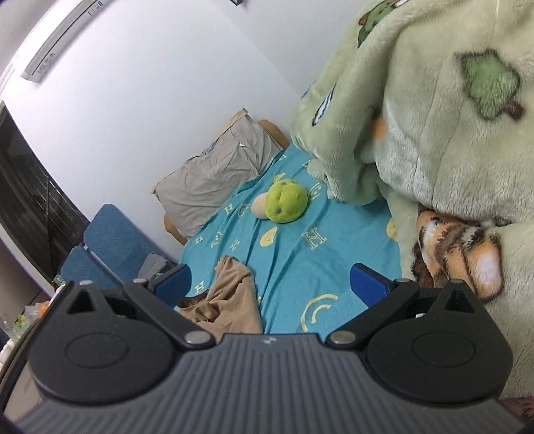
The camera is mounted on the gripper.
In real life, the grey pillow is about 26.8 inches long.
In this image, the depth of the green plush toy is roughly 26.3 inches.
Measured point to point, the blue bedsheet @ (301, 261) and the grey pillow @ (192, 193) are 34.6 inches apart.
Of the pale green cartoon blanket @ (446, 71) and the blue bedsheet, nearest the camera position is the pale green cartoon blanket.
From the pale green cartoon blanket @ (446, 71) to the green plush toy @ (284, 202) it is 21.9 inches.
